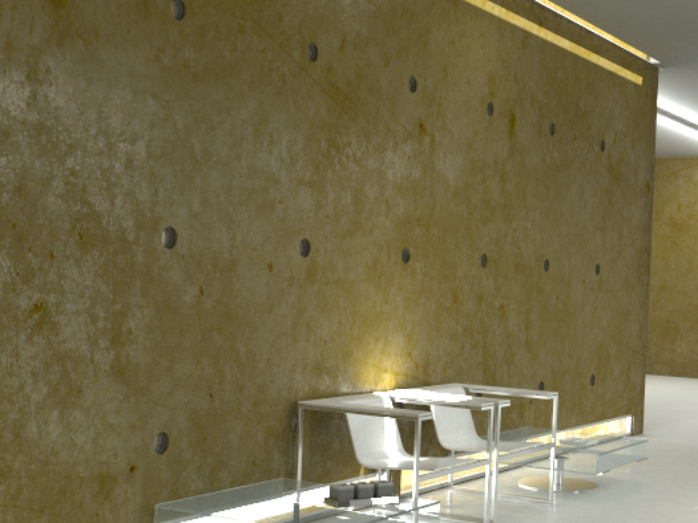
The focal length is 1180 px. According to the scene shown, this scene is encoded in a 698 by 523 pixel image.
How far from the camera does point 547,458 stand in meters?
7.55

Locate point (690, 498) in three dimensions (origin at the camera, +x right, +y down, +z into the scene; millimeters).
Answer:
(2148, 1494, 7241)

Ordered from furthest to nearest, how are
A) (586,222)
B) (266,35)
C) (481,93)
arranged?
(586,222)
(481,93)
(266,35)

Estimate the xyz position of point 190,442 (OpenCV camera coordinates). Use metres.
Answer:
(-0.71, 0.82, 5.39)

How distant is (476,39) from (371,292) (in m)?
1.99

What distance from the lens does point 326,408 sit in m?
5.91

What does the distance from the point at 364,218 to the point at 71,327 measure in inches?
85.3

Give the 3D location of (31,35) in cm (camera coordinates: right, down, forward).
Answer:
(-119, -85, 459)

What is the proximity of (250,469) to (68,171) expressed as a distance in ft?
5.89

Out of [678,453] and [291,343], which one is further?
[678,453]

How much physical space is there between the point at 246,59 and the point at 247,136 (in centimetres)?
36

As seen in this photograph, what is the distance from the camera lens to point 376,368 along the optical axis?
6674 millimetres

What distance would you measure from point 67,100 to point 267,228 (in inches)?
53.8

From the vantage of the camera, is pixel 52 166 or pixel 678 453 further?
pixel 678 453

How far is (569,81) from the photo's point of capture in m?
8.80

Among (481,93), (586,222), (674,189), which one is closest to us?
(481,93)

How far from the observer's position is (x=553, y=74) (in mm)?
8560

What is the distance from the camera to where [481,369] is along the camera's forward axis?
7749mm

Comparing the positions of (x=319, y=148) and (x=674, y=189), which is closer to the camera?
(x=319, y=148)

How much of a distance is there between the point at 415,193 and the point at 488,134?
1019mm

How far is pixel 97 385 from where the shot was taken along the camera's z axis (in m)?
4.91

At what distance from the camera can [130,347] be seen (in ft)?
16.6

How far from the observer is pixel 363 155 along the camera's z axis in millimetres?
6497
